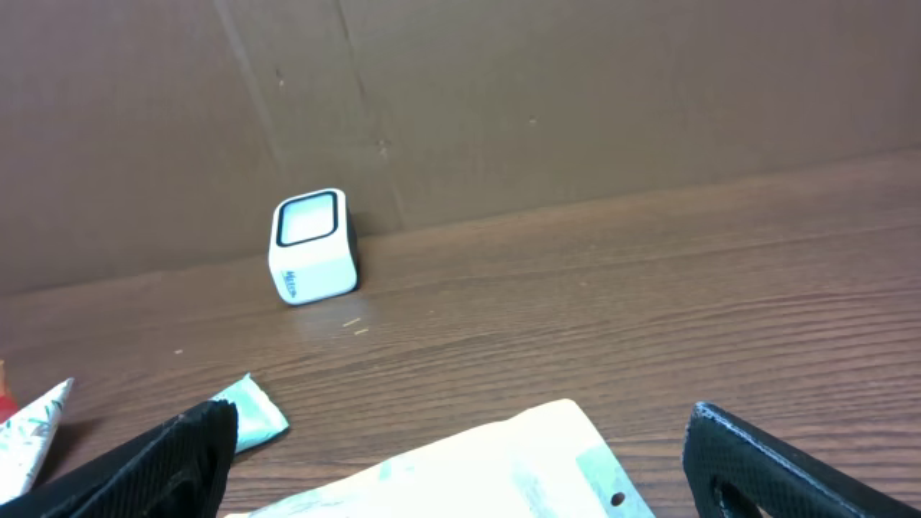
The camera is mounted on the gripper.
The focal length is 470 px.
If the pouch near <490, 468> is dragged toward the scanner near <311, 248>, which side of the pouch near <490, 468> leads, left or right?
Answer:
left
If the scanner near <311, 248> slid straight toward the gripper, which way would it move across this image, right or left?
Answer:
right
